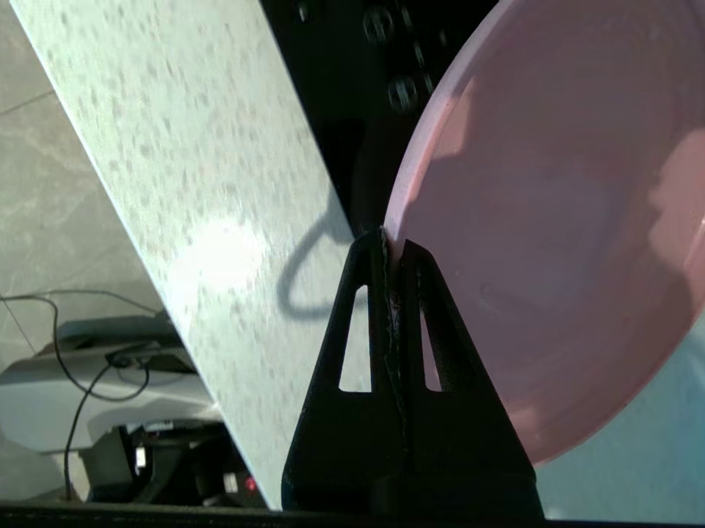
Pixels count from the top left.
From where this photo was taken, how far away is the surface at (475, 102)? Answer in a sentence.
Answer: The distance from the camera to the surface at (475, 102) is 15.5 centimetres.
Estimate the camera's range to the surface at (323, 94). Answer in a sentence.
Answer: Along the camera's viewing axis, the surface at (323, 94) is 21.8 centimetres out.
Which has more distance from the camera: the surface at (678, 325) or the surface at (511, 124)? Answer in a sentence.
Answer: For the surface at (511, 124) versus the surface at (678, 325), the deeper object is the surface at (678, 325).
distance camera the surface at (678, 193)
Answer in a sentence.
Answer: The estimated depth of the surface at (678, 193) from the camera is 21.8 centimetres.
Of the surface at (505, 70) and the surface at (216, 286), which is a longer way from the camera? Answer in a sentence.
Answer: Ranking the surface at (505, 70) and the surface at (216, 286) by depth, the farther comes out as the surface at (216, 286).
